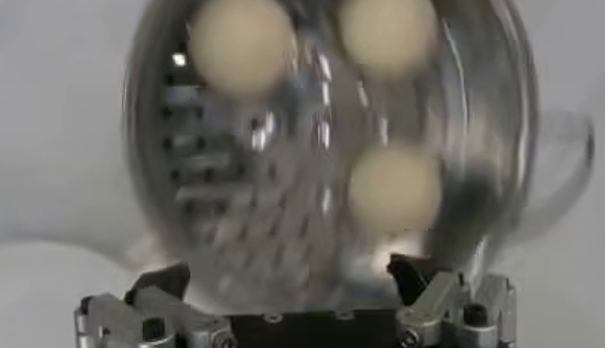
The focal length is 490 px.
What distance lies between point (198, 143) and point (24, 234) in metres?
0.225

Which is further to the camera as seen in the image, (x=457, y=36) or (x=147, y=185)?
(x=457, y=36)

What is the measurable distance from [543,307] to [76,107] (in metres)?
0.636

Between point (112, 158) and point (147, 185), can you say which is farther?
point (112, 158)

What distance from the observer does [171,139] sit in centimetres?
35.1

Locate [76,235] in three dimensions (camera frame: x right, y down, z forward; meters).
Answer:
(-0.224, 0.061, 0.469)

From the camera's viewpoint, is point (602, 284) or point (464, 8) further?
point (602, 284)

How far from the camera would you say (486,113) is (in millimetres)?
390

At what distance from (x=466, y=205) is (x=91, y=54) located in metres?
0.368

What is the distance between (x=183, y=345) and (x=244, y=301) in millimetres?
198

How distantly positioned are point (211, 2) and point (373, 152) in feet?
0.538

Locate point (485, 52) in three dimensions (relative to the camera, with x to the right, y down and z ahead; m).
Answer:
(0.138, -0.093, 0.381)

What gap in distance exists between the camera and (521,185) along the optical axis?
1.193 ft

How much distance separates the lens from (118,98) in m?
0.475

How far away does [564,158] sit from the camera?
650mm

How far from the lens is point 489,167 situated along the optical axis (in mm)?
383

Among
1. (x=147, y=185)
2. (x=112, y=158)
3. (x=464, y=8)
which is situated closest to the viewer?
(x=147, y=185)

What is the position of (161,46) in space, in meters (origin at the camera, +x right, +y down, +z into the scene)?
(-0.098, -0.088, 0.331)

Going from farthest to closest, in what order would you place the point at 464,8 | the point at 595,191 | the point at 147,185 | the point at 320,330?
the point at 595,191
the point at 464,8
the point at 147,185
the point at 320,330

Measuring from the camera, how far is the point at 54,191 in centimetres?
46.0

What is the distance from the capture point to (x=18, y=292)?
44.6cm

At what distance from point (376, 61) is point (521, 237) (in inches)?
15.48

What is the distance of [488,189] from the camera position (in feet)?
1.238
